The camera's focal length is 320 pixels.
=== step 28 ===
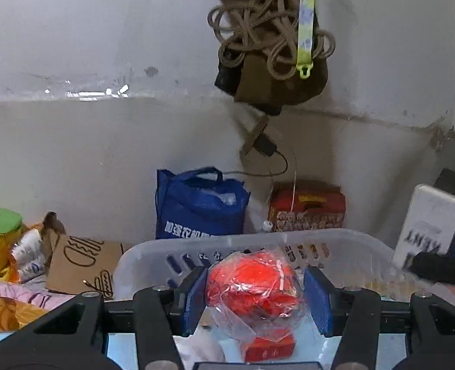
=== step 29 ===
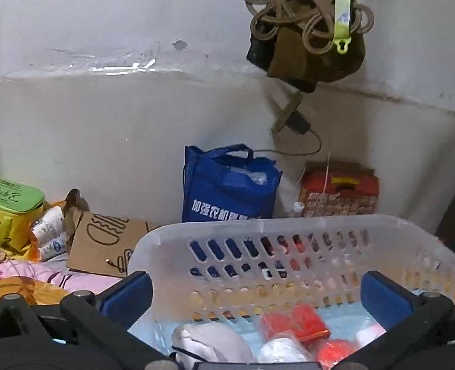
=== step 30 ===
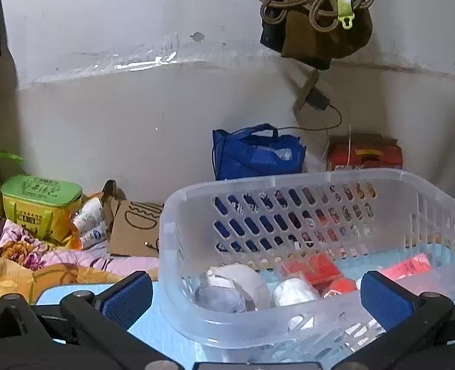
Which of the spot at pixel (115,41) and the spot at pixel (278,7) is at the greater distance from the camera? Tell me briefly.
The spot at pixel (115,41).
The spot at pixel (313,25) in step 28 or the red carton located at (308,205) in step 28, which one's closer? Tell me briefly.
The spot at pixel (313,25) in step 28, I think.
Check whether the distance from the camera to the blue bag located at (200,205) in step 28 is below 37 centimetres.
Nope.
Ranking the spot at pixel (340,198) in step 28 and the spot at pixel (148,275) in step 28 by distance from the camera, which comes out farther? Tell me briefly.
Probably the spot at pixel (340,198) in step 28.
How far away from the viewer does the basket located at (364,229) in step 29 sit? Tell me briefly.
Estimated at 31.3 centimetres.
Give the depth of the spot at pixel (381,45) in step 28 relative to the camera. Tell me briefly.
95.7 centimetres, roughly.
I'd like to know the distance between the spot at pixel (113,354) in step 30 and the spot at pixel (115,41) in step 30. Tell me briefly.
Estimated: 96.2 centimetres.
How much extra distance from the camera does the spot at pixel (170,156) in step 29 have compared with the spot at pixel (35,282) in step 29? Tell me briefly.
by 27.2 centimetres
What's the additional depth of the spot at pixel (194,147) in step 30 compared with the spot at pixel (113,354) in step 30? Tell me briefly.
The gap is 92.2 centimetres.
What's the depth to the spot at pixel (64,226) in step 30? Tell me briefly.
About 90.4 centimetres.
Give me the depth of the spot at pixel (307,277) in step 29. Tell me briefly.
I'd say 31.2 centimetres.
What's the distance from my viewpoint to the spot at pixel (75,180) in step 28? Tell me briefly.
The spot at pixel (75,180) in step 28 sits about 89.3 centimetres away.
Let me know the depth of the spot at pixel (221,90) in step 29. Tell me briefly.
Maybe 87.1 centimetres.
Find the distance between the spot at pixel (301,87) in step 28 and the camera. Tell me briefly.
Looks like 73.3 centimetres.
